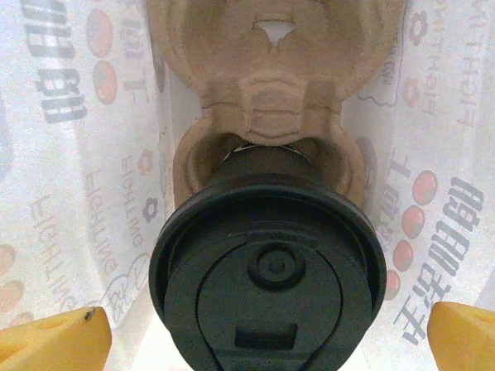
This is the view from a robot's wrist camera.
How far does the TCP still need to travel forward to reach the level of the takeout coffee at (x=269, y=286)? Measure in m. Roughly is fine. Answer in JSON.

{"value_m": 0.01}

